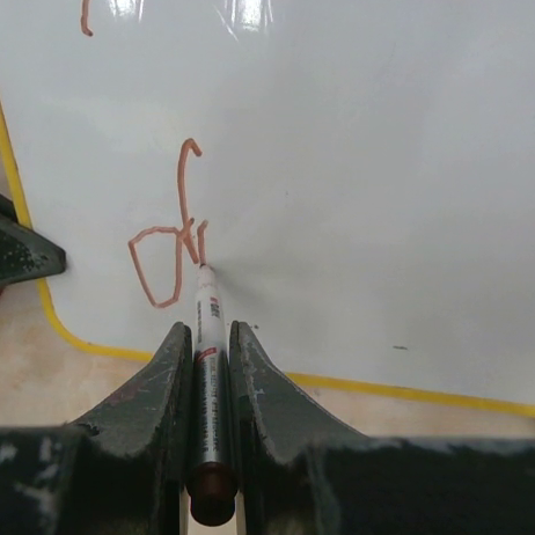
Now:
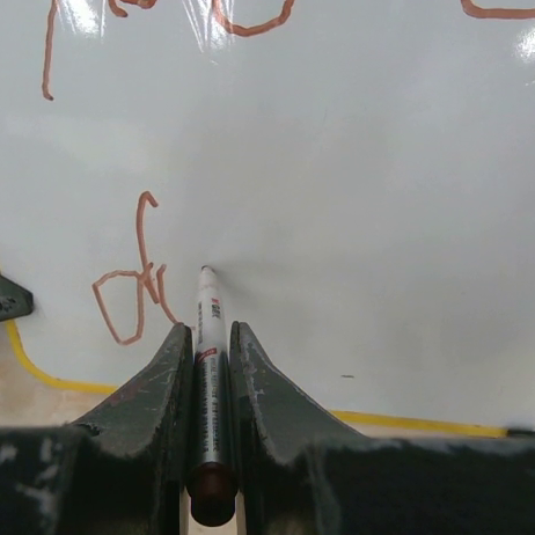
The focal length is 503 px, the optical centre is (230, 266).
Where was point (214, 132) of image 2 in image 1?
[267, 72]
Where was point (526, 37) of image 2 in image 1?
out of view
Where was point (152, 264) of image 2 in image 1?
[193, 220]
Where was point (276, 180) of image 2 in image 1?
[332, 126]
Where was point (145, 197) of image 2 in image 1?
[188, 145]
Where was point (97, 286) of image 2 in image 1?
[134, 243]
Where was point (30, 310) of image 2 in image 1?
[63, 269]
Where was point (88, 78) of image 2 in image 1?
[131, 11]
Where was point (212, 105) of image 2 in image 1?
[266, 41]
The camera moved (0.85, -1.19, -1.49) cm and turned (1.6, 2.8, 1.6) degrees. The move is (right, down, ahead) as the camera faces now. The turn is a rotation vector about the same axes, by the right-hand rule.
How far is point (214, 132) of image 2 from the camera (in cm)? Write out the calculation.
Same point in image 1: (267, 72)
Lens distortion: small
With the camera's turn undone = (267, 72) rotated by (-1.6, -2.8, -1.6) degrees = (237, 88)
Parallax in y = 88 - 132 = -44 px
Pixels from centre = 88 - 266 = -178 px
Depth = (focal length × move down - pixels from centre × move ahead) / parallax = (503 × (-1.19) - (-178) × (-1.49)) / (-44) = (-598.57 - 265.22) / (-44) = -863.79 / (-44) = 19.6 cm
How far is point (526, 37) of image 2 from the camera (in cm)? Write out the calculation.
Same point in image 1: out of view, so can't triangulate
Estimated depth ≈ 15.6 cm
